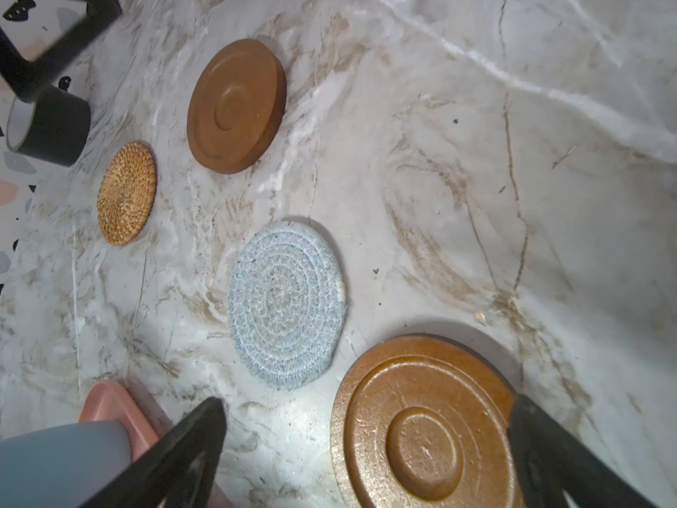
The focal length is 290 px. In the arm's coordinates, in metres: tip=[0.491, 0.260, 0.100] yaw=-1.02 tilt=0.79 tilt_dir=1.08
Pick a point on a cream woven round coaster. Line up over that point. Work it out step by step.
Cream woven round coaster: at (128, 186)
Spot straight below the gripper: (422, 370)
Error right in the image ≈ -0.318 m
Error up in the image ≈ 0.152 m
Image right, in the arm's axes = (cos(yaw), sin(yaw)) = (cos(-1.02), sin(-1.02)) = (0.523, -0.852)
Image up, in the arm's axes = (-sin(yaw), cos(yaw)) = (0.852, 0.523)
Move = error right × image right + error up × image up = -0.318 × (0.523, -0.852) + 0.152 × (0.852, 0.523) = (-0.037, 0.350) m
Target = tip + move = (0.491, 0.260) + (-0.037, 0.350) = (0.454, 0.610) m
Distance to move = √((-0.037)² + 0.350²) = 0.352 m
Lined up before the move (within 0.02 m)? 0.352 ≥ 0.02, so no
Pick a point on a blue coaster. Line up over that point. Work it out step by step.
Blue coaster: at (287, 296)
Spot straight below the gripper: (422, 370)
Error right in the image ≈ -0.094 m
Error up in the image ≈ 0.038 m
Image right, in the arm's axes = (cos(yaw), sin(yaw)) = (cos(-1.02), sin(-1.02)) = (0.523, -0.852)
Image up, in the arm's axes = (-sin(yaw), cos(yaw)) = (0.852, 0.523)
Move = error right × image right + error up × image up = -0.094 × (0.523, -0.852) + 0.038 × (0.852, 0.523) = (-0.017, 0.100) m
Target = tip + move = (0.491, 0.260) + (-0.017, 0.100) = (0.474, 0.360) m
Distance to move = √((-0.017)² + 0.100²) = 0.101 m
Lined up before the move (within 0.02 m)? 0.101 ≥ 0.02, so no
